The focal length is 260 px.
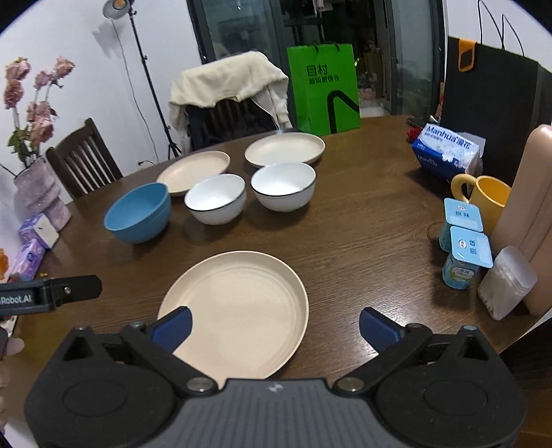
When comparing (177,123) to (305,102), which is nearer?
(305,102)

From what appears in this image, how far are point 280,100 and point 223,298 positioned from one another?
138.1 cm

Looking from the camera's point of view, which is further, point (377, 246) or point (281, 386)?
point (377, 246)

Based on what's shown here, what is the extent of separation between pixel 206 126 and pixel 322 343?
1443 mm

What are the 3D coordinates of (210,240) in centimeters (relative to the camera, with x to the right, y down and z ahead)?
(-12.0, -1.6, 45.3)

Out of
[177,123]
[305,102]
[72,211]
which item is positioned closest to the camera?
[305,102]

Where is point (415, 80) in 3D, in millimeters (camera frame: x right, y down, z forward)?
(1439, -1757, 1947)

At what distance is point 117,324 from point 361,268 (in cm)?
39.8

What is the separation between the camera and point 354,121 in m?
0.701

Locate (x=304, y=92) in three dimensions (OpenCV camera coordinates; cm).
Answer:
(7.6, -43.3, 61.1)

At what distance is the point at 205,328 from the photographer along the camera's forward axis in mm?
321

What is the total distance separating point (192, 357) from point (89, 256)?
406 mm

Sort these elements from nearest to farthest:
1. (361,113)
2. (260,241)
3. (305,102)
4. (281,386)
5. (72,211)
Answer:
(281,386)
(260,241)
(305,102)
(72,211)
(361,113)

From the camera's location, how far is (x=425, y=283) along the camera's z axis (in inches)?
12.65

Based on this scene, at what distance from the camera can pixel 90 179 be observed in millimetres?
956

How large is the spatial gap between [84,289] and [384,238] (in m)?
0.412

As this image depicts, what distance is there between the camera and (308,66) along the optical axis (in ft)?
1.817

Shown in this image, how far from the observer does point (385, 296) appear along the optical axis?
32.2cm

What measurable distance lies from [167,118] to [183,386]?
1986mm

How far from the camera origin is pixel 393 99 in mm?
2080

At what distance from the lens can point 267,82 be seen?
122.2 centimetres

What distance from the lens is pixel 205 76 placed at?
1.147m
